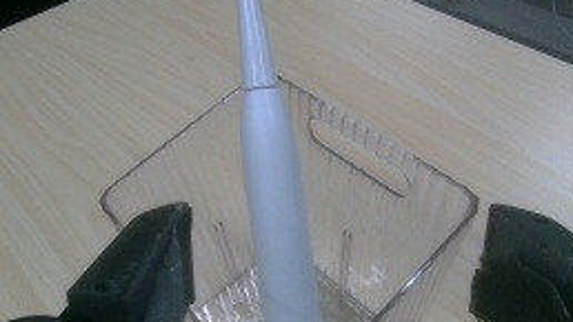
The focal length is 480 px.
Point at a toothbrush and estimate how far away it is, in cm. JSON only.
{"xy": [287, 289], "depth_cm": 19.8}
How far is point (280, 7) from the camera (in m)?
0.473
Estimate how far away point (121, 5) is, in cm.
49.5
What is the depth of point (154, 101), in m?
0.391
